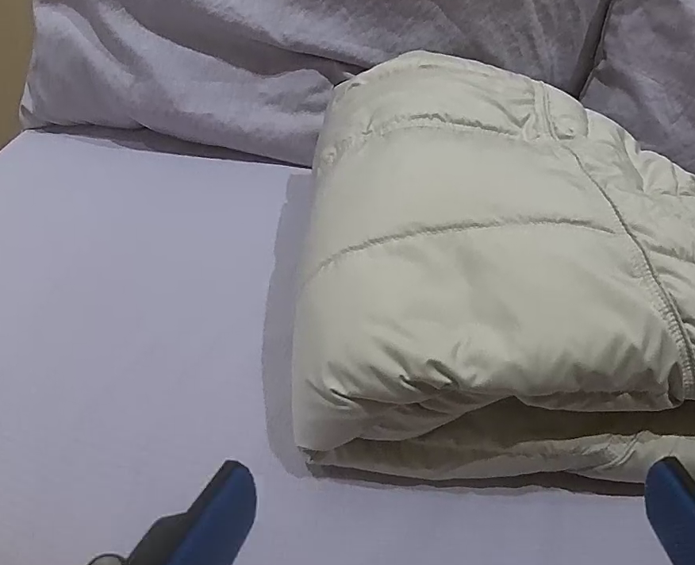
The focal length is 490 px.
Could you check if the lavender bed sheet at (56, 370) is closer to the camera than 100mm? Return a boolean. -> false
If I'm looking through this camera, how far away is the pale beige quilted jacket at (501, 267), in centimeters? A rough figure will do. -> 21cm
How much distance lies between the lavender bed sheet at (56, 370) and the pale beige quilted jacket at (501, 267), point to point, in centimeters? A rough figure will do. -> 26cm
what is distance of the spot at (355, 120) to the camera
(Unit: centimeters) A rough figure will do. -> 30cm
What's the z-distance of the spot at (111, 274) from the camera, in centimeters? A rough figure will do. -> 33cm
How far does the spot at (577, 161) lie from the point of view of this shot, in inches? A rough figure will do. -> 10in
